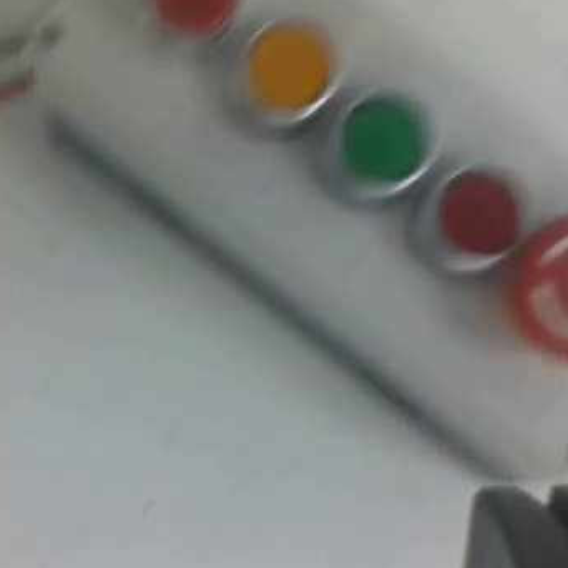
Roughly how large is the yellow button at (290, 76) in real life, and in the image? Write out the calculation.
Actual size ≈ 2.5 cm
Edge pixels: (290, 24), (290, 110)
Apparent size = 110 − 24 = 86 px
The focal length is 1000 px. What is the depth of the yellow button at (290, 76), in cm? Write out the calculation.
Depth = focal length × actual size / apparent size = 1000 × 2.5 / 86 = 29.1 cm
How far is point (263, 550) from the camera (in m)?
0.338
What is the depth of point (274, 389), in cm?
34.6
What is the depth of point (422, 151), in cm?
27.4
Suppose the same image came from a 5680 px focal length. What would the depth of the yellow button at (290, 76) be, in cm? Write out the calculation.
Depth = focal length × actual size / apparent size = 5680 × 2.5 / 86 = 165.1 cm
